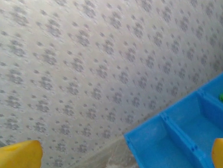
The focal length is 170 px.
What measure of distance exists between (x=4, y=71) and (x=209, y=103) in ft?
2.076

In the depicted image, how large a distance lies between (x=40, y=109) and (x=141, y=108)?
1.272ft

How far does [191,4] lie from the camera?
0.584 m

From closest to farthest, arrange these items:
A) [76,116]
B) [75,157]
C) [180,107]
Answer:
[180,107] → [76,116] → [75,157]

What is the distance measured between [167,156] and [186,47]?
0.414 meters

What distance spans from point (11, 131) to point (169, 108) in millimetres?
547

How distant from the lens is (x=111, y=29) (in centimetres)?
54.7

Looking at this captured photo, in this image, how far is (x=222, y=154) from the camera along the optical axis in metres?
0.080

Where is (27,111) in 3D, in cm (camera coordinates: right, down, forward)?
(-27.9, 9.0, 58.5)

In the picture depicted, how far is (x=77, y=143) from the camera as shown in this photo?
705 mm

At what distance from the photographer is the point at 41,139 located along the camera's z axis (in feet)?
2.134

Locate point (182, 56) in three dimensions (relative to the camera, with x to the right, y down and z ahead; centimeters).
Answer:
(28.6, -10.9, 67.0)

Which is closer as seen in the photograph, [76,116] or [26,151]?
[26,151]

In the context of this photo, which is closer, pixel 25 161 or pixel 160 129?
pixel 25 161

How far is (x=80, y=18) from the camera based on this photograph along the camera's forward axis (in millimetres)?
507

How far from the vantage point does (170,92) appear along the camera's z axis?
0.732 m

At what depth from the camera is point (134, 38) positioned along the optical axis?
0.580 metres

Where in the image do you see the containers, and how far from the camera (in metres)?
[156,125], 0.584 metres
